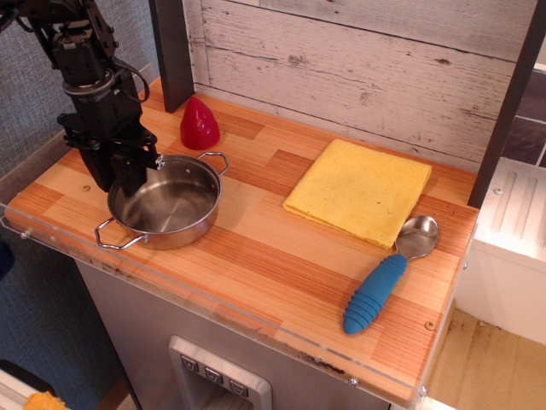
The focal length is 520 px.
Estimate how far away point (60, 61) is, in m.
0.39
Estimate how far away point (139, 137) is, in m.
0.42
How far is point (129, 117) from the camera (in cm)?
44.1
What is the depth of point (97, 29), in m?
0.38
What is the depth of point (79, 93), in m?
0.39
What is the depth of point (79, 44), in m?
0.38
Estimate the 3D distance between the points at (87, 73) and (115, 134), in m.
0.06
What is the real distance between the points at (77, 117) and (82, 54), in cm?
8.4
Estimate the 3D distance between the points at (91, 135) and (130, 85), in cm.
5.2
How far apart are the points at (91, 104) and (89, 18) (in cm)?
6.8
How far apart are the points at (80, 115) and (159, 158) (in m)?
0.07
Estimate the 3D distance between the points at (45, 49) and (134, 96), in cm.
8.0
